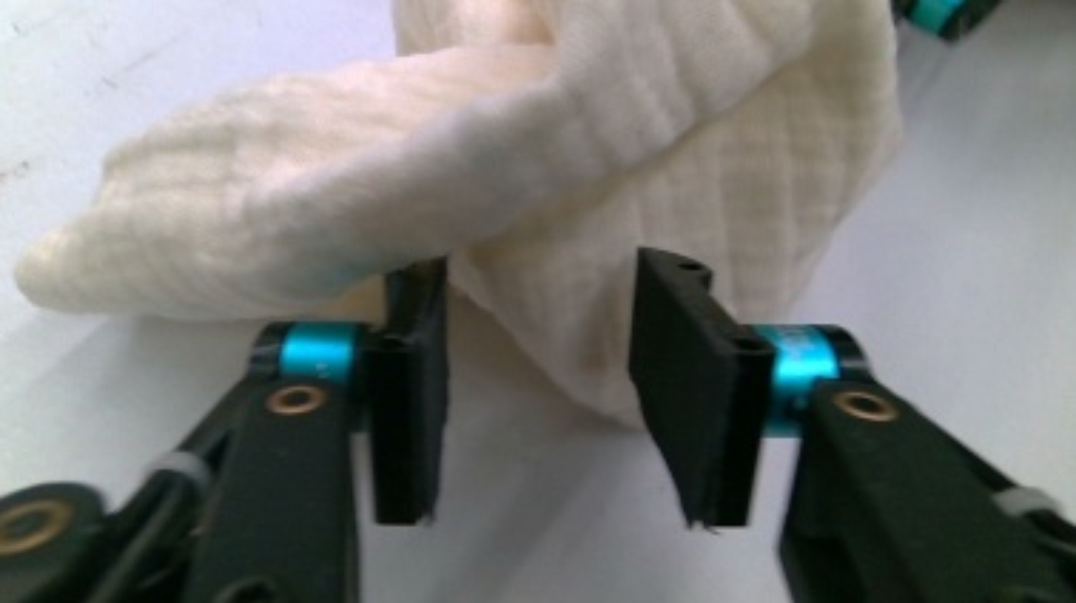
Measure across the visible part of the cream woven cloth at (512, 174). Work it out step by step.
Real span: about 14.4 cm
Edge pixels: (103, 174), (872, 174)
Span in pixels = 872 - 103 = 769 px
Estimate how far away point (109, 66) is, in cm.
17.9
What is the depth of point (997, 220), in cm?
17.1
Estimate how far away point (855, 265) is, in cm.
16.1
